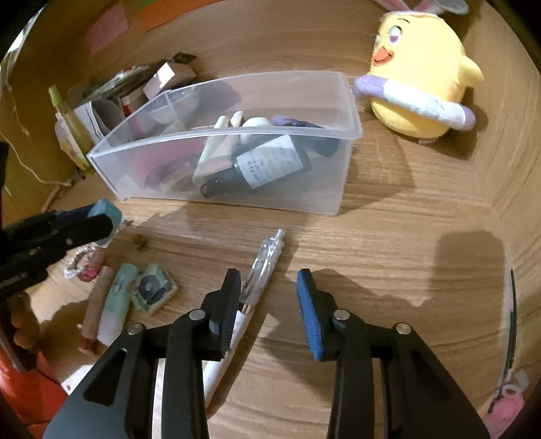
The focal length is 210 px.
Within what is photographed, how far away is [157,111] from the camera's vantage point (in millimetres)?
242

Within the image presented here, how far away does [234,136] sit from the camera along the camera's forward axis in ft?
0.381

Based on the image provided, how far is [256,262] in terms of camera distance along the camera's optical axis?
0.135 m

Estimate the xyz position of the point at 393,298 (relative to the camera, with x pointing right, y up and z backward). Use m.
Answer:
(0.081, -0.048, -0.110)

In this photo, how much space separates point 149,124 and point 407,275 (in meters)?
0.335

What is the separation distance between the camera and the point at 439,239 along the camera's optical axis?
0.410 ft

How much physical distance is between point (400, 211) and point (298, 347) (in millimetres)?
131

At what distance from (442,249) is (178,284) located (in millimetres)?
207

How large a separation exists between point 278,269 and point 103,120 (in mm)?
368

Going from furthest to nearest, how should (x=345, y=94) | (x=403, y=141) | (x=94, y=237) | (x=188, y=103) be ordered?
(x=188, y=103)
(x=403, y=141)
(x=345, y=94)
(x=94, y=237)

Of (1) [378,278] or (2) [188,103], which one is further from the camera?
(2) [188,103]

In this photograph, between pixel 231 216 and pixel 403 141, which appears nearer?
pixel 231 216

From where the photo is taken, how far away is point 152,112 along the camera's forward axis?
0.233 meters

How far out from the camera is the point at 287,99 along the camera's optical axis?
22.8 centimetres

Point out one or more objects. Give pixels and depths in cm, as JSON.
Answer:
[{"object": "pen", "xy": [262, 265], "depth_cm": 13.2}]

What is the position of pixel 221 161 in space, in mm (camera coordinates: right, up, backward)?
(-31, 44, -138)

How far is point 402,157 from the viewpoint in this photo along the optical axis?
0.616 ft

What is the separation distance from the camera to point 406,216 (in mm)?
144
